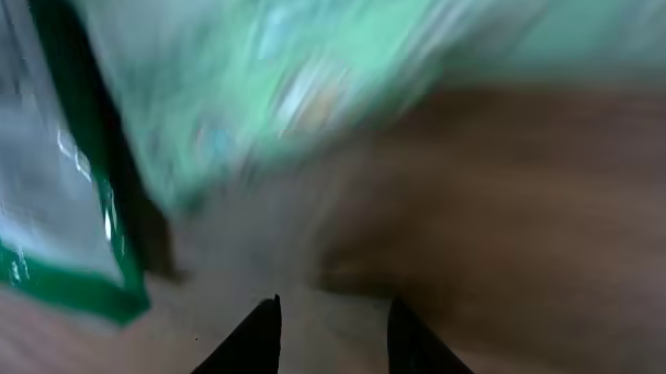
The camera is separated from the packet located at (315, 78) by 8.0 centimeters.
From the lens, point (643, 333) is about 7.2 centimeters away.
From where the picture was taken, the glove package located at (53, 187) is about 11.6 centimeters away.
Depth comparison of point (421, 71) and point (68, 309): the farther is point (68, 309).
